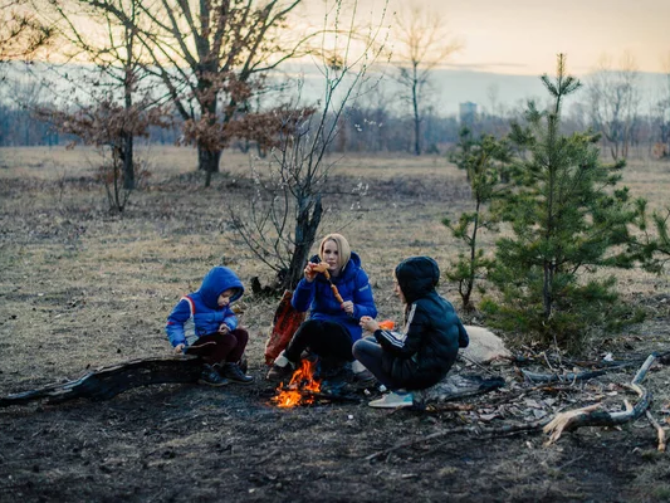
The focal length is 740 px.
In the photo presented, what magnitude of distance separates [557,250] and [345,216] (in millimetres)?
11607

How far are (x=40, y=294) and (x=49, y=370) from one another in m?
3.29

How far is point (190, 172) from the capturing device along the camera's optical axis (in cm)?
2753

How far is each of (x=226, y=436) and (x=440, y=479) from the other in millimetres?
1468

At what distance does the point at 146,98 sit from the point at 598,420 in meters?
17.6

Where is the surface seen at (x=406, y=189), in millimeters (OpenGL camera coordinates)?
(2476, 2149, -25435)

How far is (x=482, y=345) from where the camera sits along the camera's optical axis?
6.39 m

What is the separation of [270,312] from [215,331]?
2608 millimetres

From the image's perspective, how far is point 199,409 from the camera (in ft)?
17.5

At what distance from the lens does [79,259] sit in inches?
467

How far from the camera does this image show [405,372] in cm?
504

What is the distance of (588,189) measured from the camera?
637cm

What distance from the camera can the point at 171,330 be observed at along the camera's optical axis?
5.86m

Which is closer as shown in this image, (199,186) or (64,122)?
(64,122)

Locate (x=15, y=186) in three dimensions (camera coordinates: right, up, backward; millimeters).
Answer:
(-9965, 2021, -23163)

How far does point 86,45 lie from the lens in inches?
823

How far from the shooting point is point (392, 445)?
4.56m

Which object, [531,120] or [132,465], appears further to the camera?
[531,120]

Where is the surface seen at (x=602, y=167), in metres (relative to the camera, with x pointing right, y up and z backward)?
(2.39, 0.75, -6.55)

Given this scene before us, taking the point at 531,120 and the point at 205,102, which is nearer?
the point at 531,120

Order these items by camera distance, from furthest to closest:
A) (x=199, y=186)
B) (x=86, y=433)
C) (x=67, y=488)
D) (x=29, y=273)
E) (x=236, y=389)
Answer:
(x=199, y=186), (x=29, y=273), (x=236, y=389), (x=86, y=433), (x=67, y=488)

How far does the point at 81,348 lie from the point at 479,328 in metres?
3.79

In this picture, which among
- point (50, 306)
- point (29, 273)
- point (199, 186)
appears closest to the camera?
point (50, 306)
